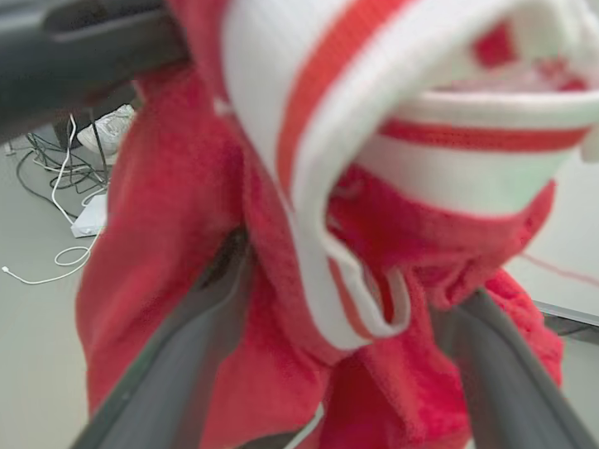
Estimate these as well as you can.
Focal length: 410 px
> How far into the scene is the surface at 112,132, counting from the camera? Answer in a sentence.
Its depth is about 54.0 inches.
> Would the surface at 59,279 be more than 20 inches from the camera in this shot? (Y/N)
Y
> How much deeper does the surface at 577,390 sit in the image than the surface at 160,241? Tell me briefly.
Approximately 19.5 inches.
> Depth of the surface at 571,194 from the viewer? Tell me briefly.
Looks like 21.4 inches.
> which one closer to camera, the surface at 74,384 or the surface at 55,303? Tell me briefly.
Should be the surface at 74,384.
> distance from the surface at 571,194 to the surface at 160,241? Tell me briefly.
Straight line: 24.3 inches.
